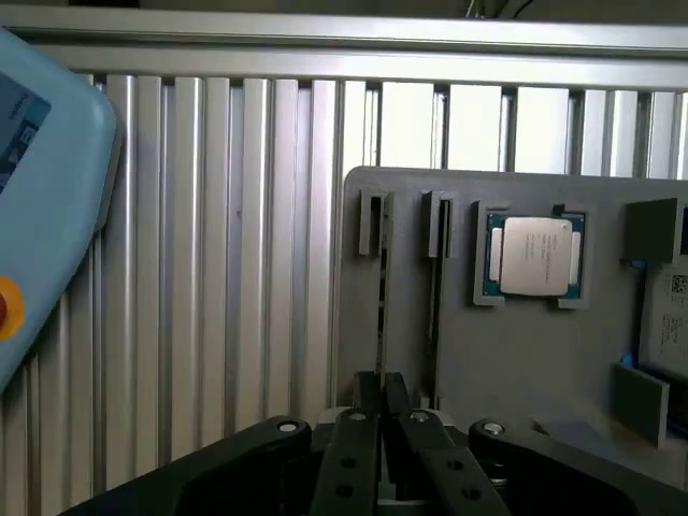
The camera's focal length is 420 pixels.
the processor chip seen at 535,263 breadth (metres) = 0.038
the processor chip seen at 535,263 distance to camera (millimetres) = 227
